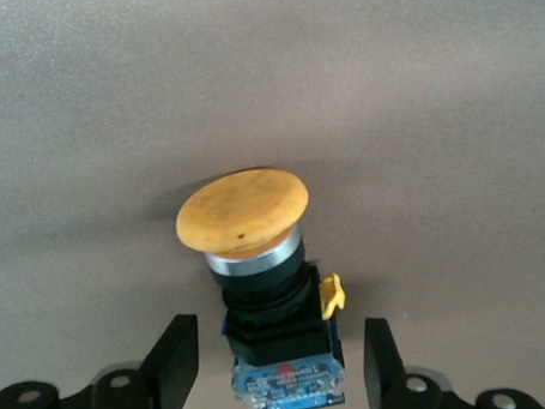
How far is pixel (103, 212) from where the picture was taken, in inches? 6.2 in
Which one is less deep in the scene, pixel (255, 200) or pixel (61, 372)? Pixel (255, 200)
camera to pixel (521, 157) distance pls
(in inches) 5.6 in
